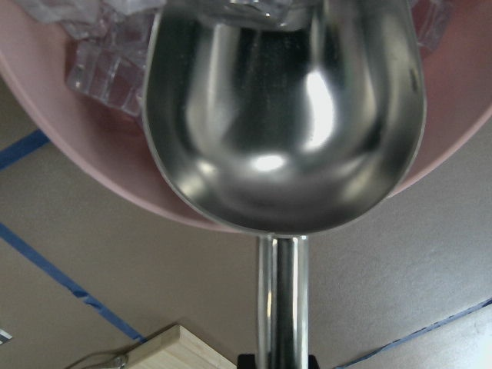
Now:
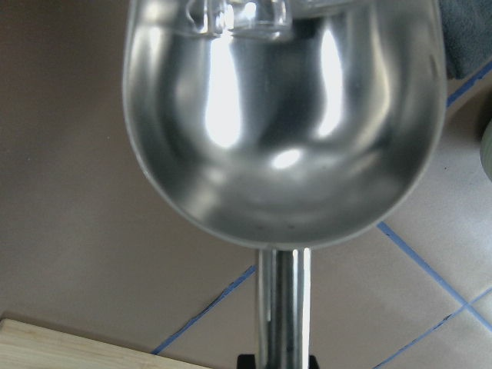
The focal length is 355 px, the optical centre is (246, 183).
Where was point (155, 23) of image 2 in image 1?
out of view
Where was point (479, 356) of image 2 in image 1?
out of view
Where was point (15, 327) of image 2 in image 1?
[189, 337]
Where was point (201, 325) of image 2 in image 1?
out of view
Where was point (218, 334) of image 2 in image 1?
out of view
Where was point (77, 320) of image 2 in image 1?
[241, 342]
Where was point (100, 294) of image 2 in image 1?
hidden
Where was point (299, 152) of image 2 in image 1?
moved
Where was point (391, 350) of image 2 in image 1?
out of view
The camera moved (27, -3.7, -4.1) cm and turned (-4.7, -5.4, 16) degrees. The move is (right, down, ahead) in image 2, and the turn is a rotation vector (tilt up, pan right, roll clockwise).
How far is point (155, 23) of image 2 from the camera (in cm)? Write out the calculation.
In image 1: out of view, so can't triangulate
Depth ≈ 13.4 cm
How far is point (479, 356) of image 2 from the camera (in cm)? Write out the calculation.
In image 1: out of view, so can't triangulate
Depth ≈ 75.6 cm
